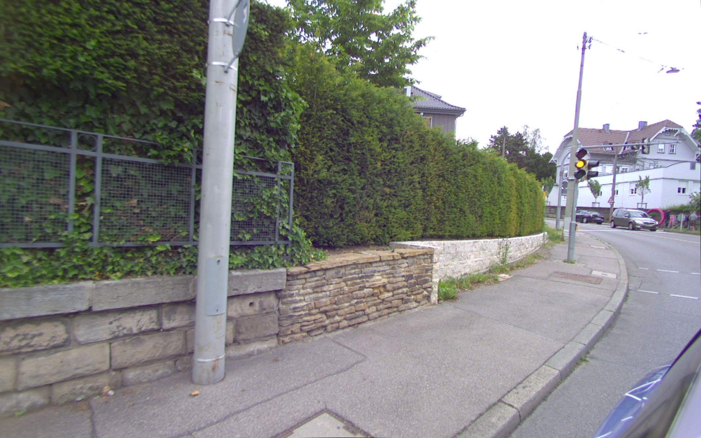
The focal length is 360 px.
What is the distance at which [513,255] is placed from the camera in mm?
10139

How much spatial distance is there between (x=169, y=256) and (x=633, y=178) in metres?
59.1

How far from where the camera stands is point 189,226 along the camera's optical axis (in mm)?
3060

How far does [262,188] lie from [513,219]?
381 inches

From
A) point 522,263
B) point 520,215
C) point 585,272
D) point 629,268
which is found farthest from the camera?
point 520,215

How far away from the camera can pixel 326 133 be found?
473cm

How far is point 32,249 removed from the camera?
2461mm

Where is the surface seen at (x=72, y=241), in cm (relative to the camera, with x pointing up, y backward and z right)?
(-18, -256, -193)

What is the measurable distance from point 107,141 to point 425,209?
5392mm

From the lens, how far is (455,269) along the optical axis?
23.7 feet

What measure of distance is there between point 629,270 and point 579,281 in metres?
3.50

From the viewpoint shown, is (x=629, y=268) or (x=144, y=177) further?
(x=629, y=268)

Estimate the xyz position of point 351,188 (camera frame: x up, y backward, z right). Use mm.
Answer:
(361, -5262, 82)

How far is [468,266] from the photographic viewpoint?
7713mm

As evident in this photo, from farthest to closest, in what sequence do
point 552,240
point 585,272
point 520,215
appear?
point 552,240
point 520,215
point 585,272

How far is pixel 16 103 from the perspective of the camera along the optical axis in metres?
2.44

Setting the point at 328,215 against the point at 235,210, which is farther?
the point at 328,215

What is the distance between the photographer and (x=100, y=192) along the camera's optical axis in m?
2.68

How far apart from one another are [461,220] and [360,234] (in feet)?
11.9

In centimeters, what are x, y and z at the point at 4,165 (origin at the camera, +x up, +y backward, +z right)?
(31, -239, -225)

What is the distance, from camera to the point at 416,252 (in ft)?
16.3

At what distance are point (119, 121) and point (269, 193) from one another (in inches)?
53.4

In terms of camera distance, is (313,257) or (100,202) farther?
(313,257)
